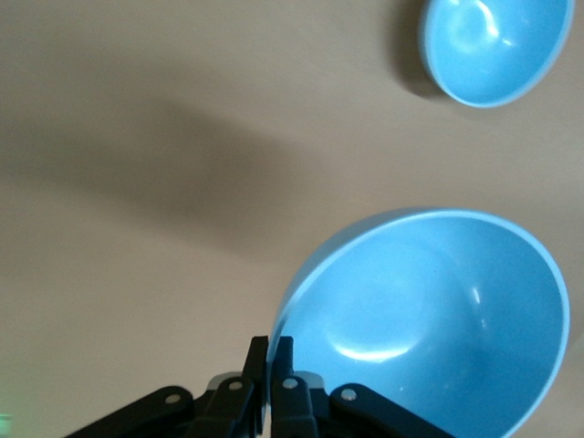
[request] I need to know if the point at (x=37, y=75) is closer than 21 inches to the camera. Write 1 for yes and 0 for no.
[reply] 1
[request] What is the distance between the point at (x=15, y=368) and the point at (x=464, y=99), measured point to point?
[reply] ~24.5 inches.
[request] Work out which of the point at (x=15, y=368) and the point at (x=464, y=99) is closer to the camera.
[reply] The point at (x=464, y=99).
[request] Determine whether the point at (x=44, y=64) is positioned farther from the camera than the point at (x=317, y=280). Write 1 for yes and 0 for no.
[reply] 1
